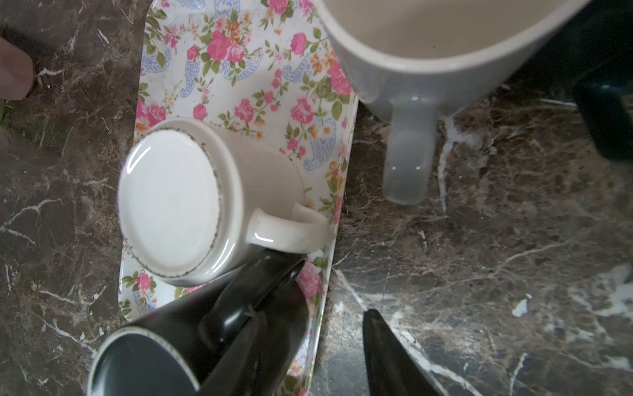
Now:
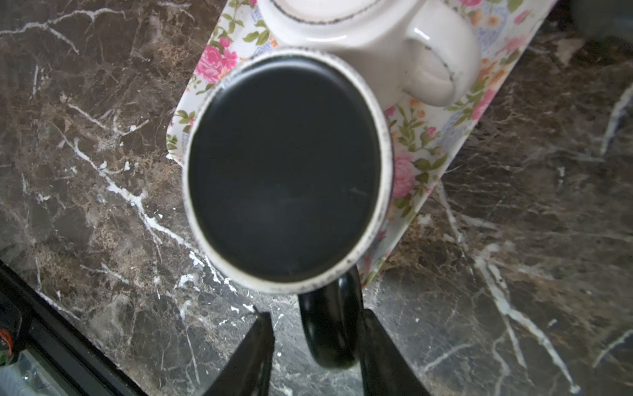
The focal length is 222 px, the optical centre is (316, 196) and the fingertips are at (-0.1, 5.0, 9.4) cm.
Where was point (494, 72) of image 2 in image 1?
[339, 176]
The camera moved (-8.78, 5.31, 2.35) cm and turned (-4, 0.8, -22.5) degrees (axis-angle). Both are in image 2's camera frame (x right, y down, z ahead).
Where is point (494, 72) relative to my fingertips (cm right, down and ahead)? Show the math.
Same point in image 1: (339, 176)
Lens distortion: small
Corrected for the turn = (339, 176) rotated by (4, -0.8, 22.5) degrees = (345, 171)
Shift in x = 345 - 494 = -149 px
Pixels from centre = 345 - 316 = 29 px
Depth = (focal length * move right - pixels from centre * move ahead) / shift = (222 * (-8.78) - 29 * 2.35) / (-149) = (-1949.16 - 68.15) / (-149) = -2017.31 / (-149) = 13.5 cm
Right of the camera: about 10.8 cm
Down from the camera: about -7.1 cm
From the fingertips = (right, down, depth) - fingertips = (10.8, -7.1, 13.5) - (-0.1, 5.0, 9.4) = (10.9, -12.1, 4.1) cm
Between the fingers? no
